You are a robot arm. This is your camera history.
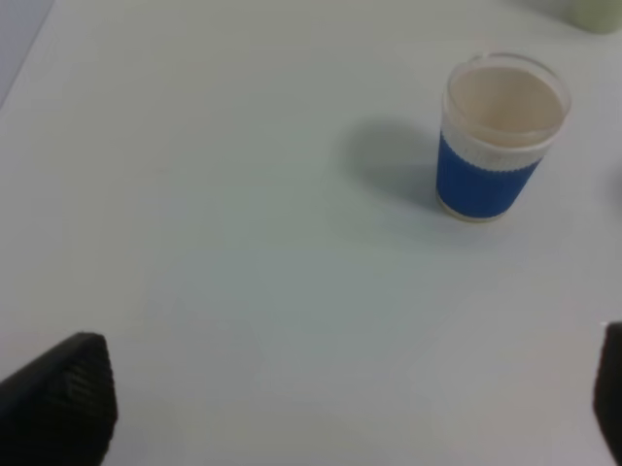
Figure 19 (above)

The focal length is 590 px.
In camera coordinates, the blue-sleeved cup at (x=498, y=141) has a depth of 32.2 cm.
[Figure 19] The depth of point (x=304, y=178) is 42.1 cm.
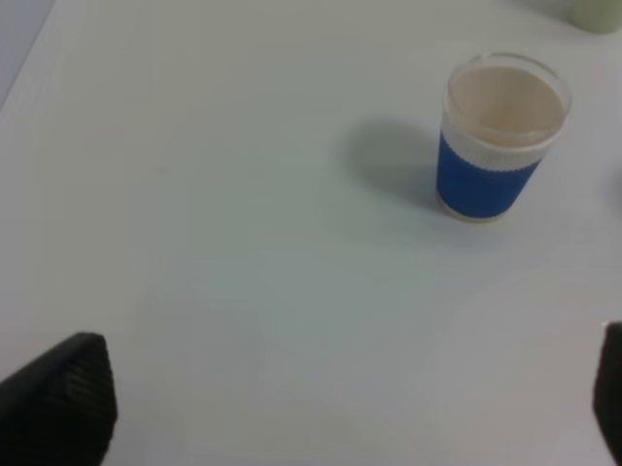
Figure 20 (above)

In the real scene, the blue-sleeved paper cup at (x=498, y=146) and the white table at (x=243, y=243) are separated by 16.8 cm, point to point.
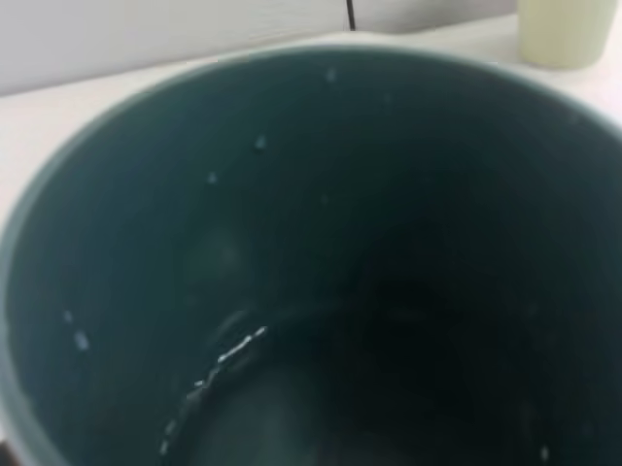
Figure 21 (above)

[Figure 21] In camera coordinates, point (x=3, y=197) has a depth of 32.0 cm.
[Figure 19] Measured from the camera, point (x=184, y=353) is 33.6 cm away.
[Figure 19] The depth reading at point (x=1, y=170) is 42.1 cm.
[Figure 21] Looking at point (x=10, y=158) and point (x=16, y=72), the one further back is point (x=16, y=72).
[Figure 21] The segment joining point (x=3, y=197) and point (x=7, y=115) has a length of 10.6 cm.
